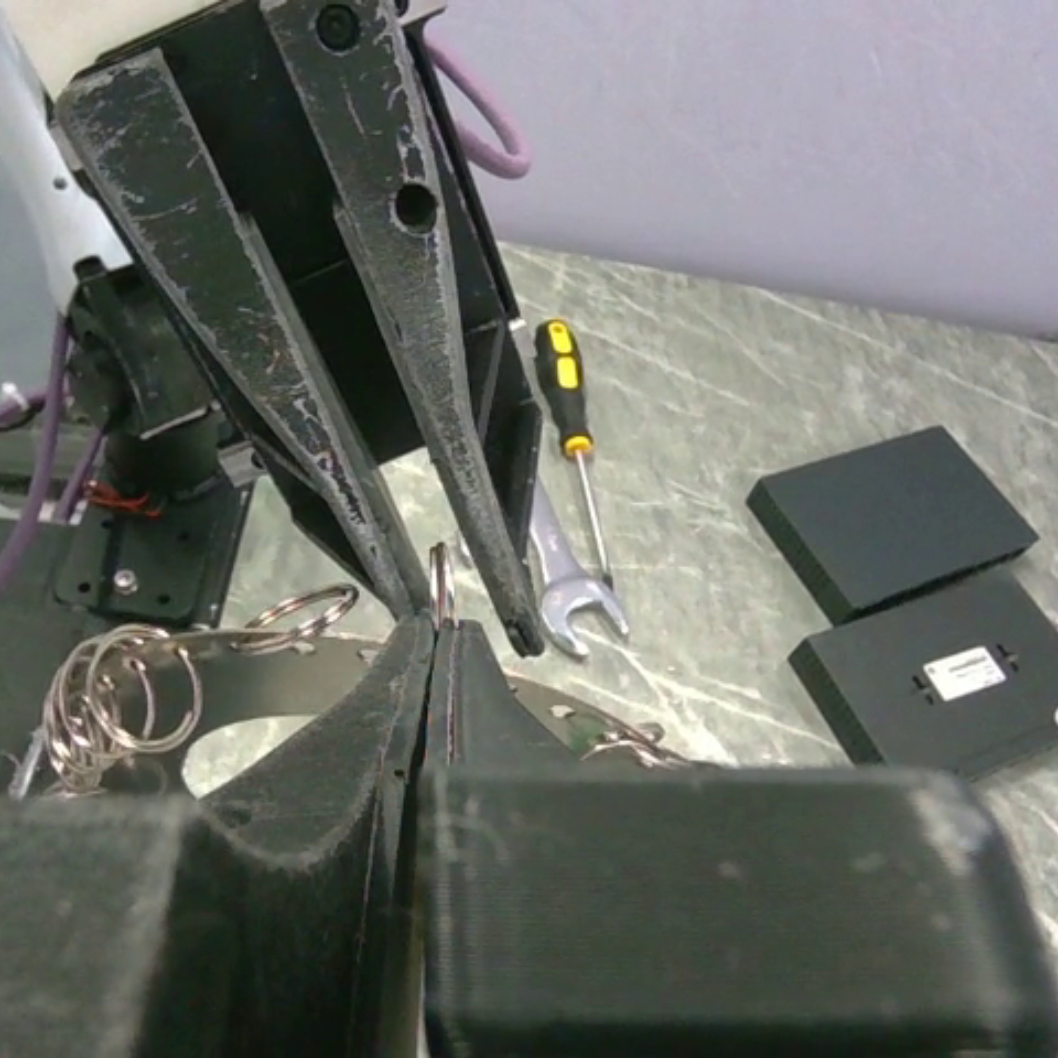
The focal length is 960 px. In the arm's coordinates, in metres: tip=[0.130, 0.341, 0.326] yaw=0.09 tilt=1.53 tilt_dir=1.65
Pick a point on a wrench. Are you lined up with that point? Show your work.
Wrench: at (576, 589)
Going straight down, the gripper lands at: (336, 1026)
Gap right in the image ≈ 0.113 m
Gap up in the image ≈ 0.224 m
Image right, in the arm's axes = (cos(yaw), sin(yaw)) = (cos(0.09), sin(0.09)) = (0.996, 0.090)
Image up, in the arm's axes = (-sin(yaw), cos(yaw)) = (-0.090, 0.996)
Move = gap right · image right + gap up · image up = 0.113 · (0.996, 0.090) + 0.224 · (-0.090, 0.996) = (0.092, 0.233) m
Target = tip + move = (0.130, 0.341) + (0.092, 0.233) = (0.222, 0.574) m
Length of the move = √(0.092² + 0.233²) = 0.251 m
Lined up (within 0.02 m)? 0.251 ≥ 0.02, so no
